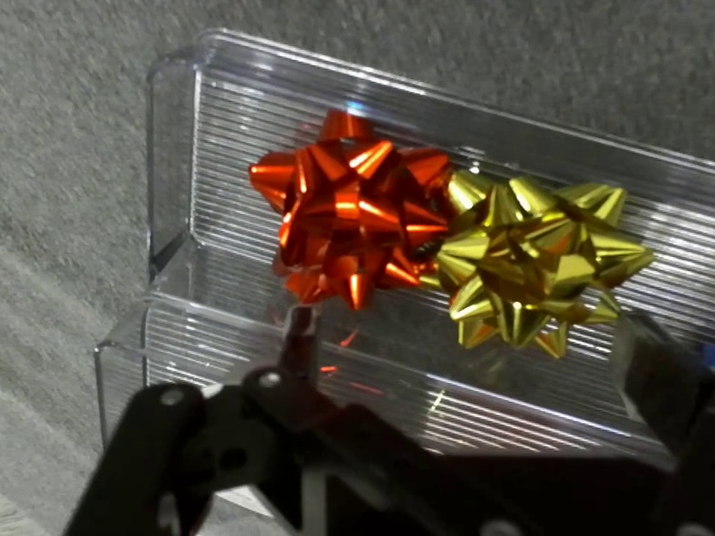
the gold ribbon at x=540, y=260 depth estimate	15 centimeters
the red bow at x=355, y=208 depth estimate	16 centimeters
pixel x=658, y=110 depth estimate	16 centimeters
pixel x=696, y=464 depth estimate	8 centimeters
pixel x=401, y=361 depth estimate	20 centimeters
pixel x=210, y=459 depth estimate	11 centimeters
